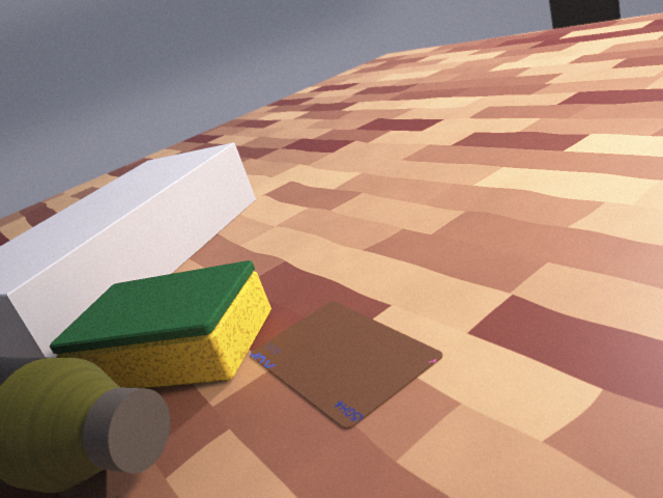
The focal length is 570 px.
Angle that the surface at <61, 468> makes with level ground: 81 degrees
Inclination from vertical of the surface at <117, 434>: 0 degrees
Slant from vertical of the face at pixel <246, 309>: 0 degrees
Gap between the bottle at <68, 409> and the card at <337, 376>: 5.3 centimeters
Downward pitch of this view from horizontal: 24 degrees
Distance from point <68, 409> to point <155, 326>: 6.5 centimeters
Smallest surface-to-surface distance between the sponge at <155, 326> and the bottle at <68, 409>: 1.5 centimeters
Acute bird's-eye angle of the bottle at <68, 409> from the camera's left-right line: 23 degrees
